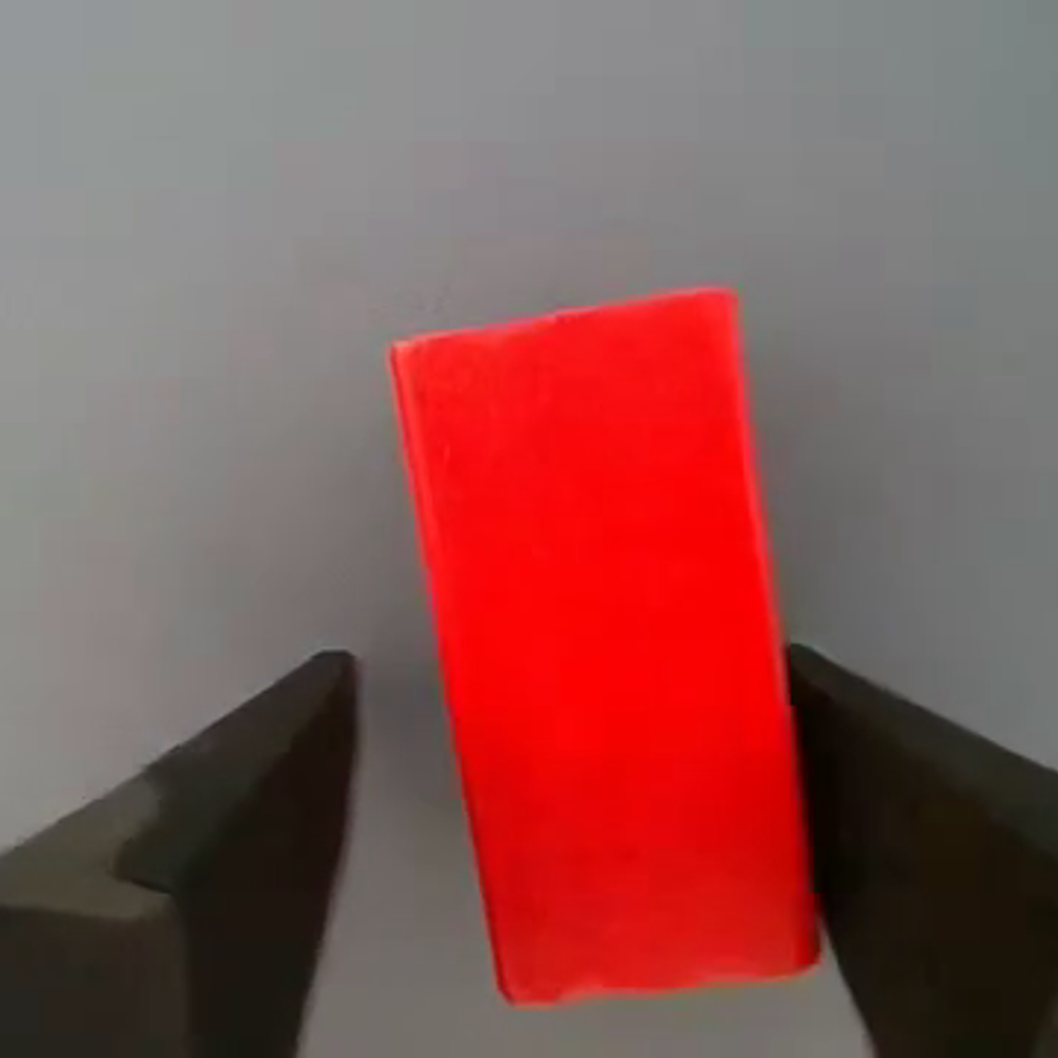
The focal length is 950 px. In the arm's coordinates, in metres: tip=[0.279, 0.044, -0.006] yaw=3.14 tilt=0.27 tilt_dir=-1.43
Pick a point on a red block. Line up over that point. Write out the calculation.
Red block: pixel (603, 633)
Where the gripper would land: (556, 704)
Gap right in the picture ≈ 0.003 m
Gap up in the picture ≈ 0.013 m
Picture right, in the arm's axes = (cos(yaw), sin(yaw)) = (cos(3.14), sin(3.14)) = (-1.000, 0.002)
Picture up, in the arm's axes = (-sin(yaw), cos(yaw)) = (-0.002, -1.000)
Move = gap right · picture right + gap up · picture up = 0.003 · (-1.000, 0.002) + 0.013 · (-0.002, -1.000) = (-0.003, -0.013) m
New position = tip + move = (0.279, 0.044) + (-0.003, -0.013) = (0.276, 0.031) m
Distance to move = √((-0.003)² + (-0.013)²) = 0.013 m
Already lined up (within 0.02 m)? 0.013 < 0.02, so yes
